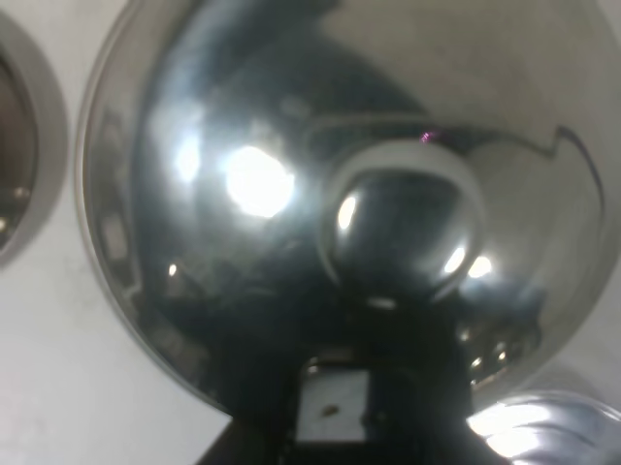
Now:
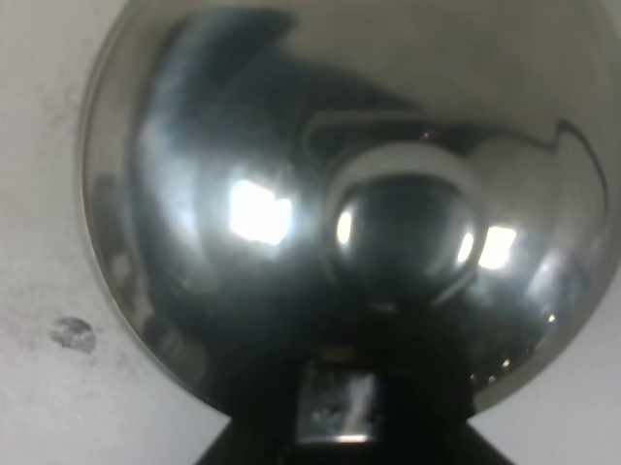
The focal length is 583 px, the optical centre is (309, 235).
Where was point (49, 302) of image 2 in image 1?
out of view
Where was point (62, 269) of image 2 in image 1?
out of view
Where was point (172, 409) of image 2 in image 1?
out of view
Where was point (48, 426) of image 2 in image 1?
out of view
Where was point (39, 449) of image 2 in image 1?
out of view
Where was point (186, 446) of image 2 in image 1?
out of view
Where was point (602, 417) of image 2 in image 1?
out of view
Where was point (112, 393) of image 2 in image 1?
out of view
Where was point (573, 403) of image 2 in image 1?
out of view
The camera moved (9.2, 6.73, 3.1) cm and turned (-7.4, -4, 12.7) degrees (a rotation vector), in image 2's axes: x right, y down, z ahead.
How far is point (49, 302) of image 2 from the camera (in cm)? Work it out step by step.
In image 1: out of view, so can't triangulate
Depth by eye ≈ 16.5 cm
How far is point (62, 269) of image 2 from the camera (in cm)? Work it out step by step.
In image 1: out of view, so can't triangulate
Depth by eye ≈ 16.5 cm
